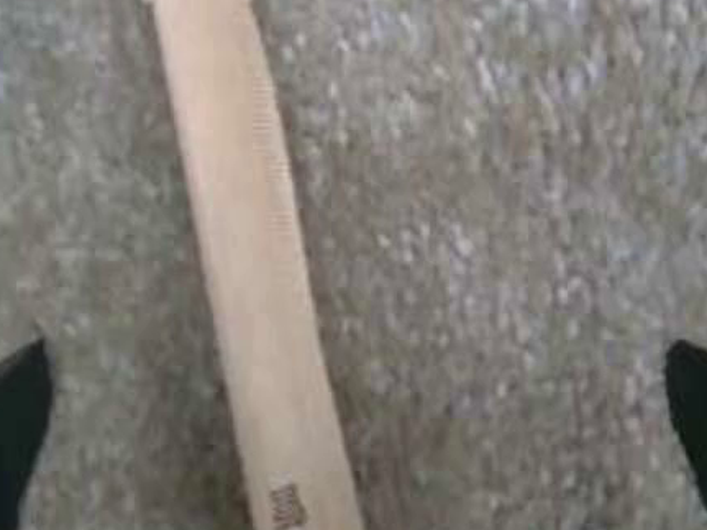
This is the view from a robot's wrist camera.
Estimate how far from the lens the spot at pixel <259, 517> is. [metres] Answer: 0.132 m.
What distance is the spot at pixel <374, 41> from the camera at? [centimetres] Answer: 15.6 cm.
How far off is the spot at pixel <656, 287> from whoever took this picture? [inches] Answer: 5.8 in.
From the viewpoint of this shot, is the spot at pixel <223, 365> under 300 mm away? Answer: Yes.
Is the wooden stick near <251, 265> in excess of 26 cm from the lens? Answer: No.
